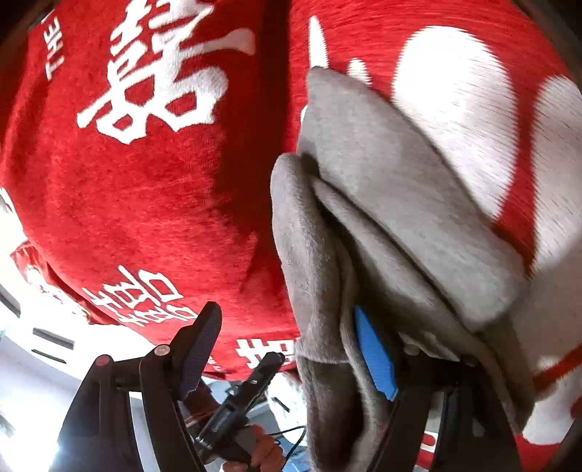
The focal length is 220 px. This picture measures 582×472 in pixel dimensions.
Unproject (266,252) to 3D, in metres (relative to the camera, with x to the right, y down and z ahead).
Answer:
(-0.033, 0.009, 0.382)

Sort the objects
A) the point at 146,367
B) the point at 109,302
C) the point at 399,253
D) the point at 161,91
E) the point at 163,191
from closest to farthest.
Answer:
the point at 146,367
the point at 399,253
the point at 161,91
the point at 163,191
the point at 109,302

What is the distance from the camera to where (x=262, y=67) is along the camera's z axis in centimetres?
15.9

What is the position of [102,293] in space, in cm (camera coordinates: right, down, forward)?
(-43.0, 11.0, 38.3)

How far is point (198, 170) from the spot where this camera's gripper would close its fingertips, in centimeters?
18.9

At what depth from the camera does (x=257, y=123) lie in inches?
8.31

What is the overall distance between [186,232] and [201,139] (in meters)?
0.141

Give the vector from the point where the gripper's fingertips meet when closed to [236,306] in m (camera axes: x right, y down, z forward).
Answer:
(-0.110, 0.096, 0.347)

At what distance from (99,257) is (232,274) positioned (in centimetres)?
26.5

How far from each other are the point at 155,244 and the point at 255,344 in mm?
576

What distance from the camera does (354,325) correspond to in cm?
9.7

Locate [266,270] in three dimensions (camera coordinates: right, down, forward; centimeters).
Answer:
(-3.6, 4.3, 41.5)

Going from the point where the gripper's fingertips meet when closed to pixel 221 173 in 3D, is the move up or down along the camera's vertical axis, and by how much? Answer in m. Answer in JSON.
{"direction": "up", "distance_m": 0.123}

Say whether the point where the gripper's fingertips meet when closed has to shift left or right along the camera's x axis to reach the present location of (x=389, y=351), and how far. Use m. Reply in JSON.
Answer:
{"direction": "right", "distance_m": 0.039}

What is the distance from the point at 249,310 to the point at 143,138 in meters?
0.425

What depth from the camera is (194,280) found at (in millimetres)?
384

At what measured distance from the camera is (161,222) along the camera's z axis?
10.85 inches

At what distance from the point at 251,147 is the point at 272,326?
517 millimetres

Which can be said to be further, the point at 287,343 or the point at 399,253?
the point at 287,343

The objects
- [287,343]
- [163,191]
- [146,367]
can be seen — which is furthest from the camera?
[287,343]

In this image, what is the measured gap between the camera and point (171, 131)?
7.24 inches

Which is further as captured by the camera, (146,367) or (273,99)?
(273,99)

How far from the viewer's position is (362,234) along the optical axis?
106mm

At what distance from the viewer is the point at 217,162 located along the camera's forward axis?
23.1 cm

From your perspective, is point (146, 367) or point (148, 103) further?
point (148, 103)

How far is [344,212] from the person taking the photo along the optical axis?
0.366 feet

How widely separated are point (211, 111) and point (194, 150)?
4.9 cm
